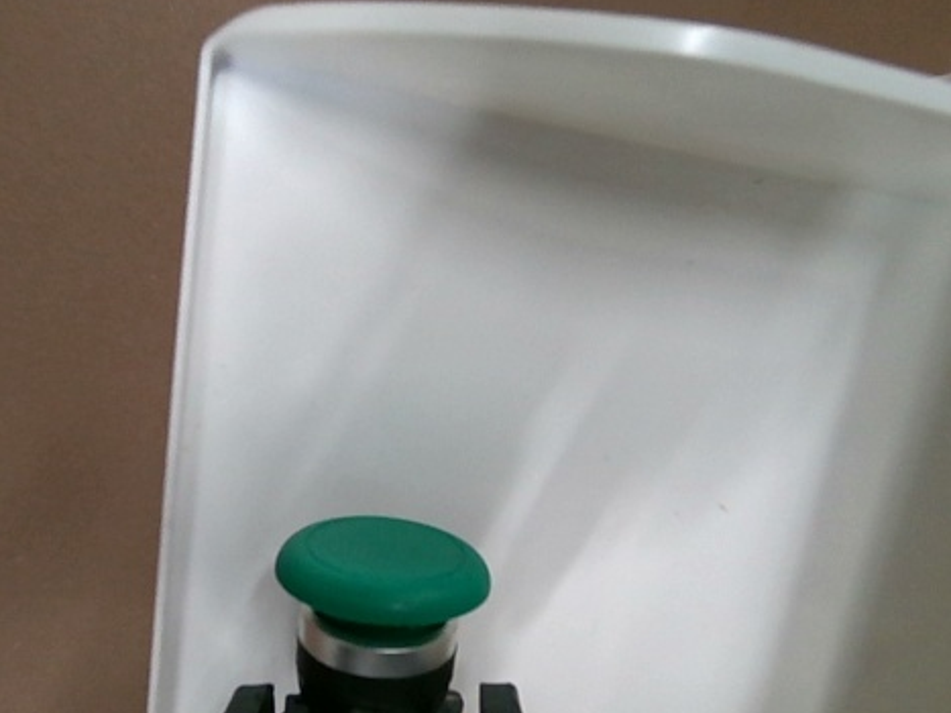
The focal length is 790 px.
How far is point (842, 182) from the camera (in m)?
0.175
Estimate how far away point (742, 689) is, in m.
0.208
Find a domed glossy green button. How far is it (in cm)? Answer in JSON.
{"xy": [373, 571], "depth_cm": 13.1}
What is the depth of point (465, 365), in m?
0.169
